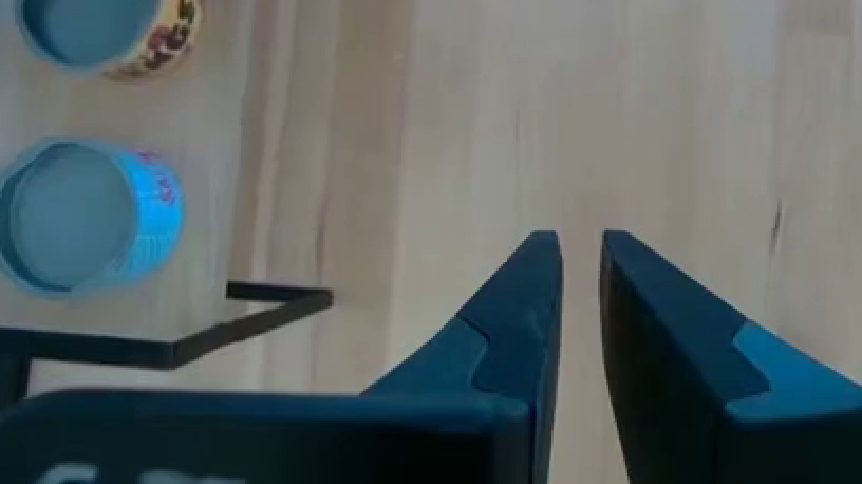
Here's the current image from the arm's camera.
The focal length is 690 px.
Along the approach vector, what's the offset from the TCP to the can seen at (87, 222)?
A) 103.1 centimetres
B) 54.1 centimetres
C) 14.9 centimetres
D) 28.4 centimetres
C) 14.9 centimetres

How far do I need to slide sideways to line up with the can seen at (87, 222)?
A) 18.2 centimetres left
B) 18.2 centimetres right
A) 18.2 centimetres left

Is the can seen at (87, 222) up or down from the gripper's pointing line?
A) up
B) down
B) down

